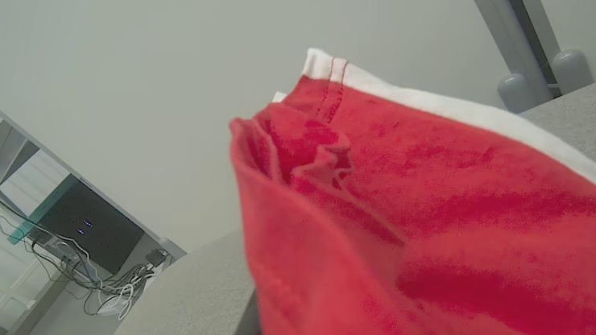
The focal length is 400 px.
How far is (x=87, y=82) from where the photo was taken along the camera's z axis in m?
0.817

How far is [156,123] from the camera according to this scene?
2.762 ft

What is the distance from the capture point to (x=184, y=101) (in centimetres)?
78.2

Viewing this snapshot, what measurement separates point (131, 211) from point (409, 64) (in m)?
0.828

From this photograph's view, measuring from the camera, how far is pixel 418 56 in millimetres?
602

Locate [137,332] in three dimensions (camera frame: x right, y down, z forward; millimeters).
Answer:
(-191, 196, 459)

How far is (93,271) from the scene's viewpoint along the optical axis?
188.6cm

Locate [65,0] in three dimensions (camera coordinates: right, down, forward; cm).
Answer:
(-40.1, -28.8, 70.5)

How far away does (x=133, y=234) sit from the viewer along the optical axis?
2.138m

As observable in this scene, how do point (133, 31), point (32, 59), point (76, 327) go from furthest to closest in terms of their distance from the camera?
1. point (76, 327)
2. point (32, 59)
3. point (133, 31)

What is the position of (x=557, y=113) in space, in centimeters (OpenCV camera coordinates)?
(18.1, -3.7, 27.7)

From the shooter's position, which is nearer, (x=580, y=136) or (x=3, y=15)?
(x=580, y=136)

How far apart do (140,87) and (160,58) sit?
9.1 centimetres

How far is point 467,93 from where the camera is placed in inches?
24.33

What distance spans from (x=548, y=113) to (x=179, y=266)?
46.7 cm

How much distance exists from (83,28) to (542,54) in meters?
0.753

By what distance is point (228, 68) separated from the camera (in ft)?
2.318

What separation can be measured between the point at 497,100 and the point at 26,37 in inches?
33.69

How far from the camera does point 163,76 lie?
757 millimetres

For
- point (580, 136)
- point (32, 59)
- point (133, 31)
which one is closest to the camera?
point (580, 136)

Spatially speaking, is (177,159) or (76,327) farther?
(76,327)

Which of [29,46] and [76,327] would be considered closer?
[29,46]

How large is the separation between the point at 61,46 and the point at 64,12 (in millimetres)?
76
